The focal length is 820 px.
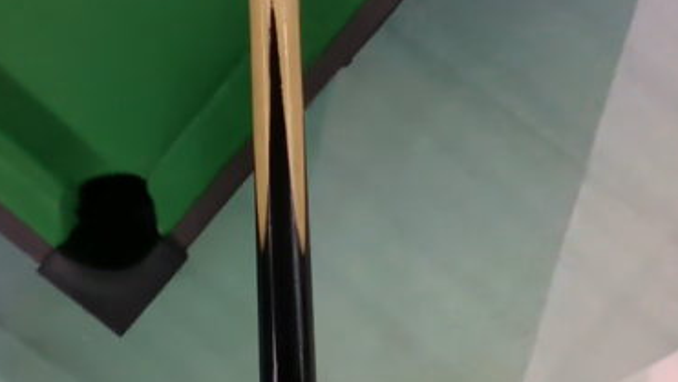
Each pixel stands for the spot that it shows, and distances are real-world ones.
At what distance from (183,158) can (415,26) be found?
13.0 centimetres

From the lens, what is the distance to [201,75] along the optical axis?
1.006 feet

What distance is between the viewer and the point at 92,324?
0.372 m

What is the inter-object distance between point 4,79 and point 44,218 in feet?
0.181

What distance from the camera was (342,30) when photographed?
0.292m

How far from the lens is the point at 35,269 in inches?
14.45

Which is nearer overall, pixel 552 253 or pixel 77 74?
pixel 77 74

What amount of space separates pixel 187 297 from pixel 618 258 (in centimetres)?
19.8

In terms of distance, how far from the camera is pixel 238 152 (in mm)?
294

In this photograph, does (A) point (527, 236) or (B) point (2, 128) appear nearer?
(B) point (2, 128)

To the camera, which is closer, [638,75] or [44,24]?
[44,24]

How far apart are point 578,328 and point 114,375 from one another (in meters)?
0.216

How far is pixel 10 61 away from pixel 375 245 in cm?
17.4

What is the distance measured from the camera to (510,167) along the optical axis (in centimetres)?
37.7

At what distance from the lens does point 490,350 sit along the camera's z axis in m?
0.387

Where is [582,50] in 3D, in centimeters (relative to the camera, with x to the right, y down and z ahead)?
(10.7, -6.2, 37.3)

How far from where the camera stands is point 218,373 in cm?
37.9

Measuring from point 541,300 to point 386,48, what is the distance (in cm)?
13.6

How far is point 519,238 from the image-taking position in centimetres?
38.2

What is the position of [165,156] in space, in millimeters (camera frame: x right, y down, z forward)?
(-63, -13, 295)

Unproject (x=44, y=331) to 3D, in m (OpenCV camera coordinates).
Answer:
(-0.135, 0.064, 0.371)
